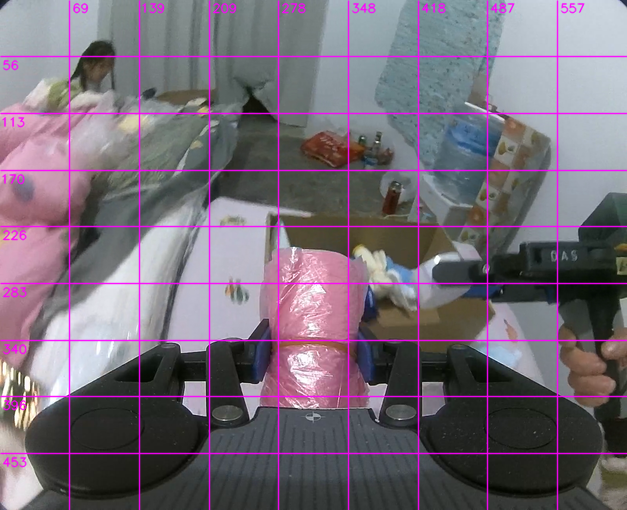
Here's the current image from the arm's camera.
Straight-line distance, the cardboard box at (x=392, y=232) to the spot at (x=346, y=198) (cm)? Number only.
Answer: 121.0
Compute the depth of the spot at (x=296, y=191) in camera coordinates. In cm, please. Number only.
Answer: 165.4
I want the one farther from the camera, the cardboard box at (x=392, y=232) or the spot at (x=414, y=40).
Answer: spot at (x=414, y=40)
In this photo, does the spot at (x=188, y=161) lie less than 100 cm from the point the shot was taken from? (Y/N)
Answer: Y
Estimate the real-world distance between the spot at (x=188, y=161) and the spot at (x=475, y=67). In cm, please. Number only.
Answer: 134.9
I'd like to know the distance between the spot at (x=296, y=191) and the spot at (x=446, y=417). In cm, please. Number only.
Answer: 165.8
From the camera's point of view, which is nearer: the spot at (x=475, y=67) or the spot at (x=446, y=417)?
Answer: spot at (x=446, y=417)
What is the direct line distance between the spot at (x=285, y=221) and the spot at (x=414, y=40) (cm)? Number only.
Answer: 192.7
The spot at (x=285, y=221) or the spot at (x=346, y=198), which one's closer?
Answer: spot at (x=285, y=221)
